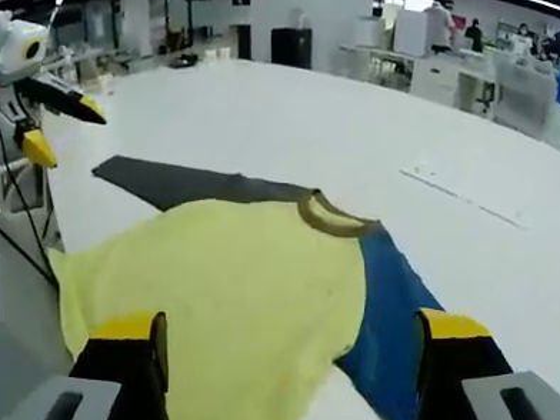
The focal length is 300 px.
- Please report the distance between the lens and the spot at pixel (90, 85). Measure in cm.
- Depth: 117.8 centimeters.
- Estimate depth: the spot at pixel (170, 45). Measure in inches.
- Estimated at 207.7 inches.
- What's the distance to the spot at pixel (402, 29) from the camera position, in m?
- The camera is 2.015 meters from the spot at pixel (402, 29).
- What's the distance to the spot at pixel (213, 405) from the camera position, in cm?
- The camera is 22.9 centimeters from the spot at pixel (213, 405).
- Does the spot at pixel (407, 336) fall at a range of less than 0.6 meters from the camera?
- yep
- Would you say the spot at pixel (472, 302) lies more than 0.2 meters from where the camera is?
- yep
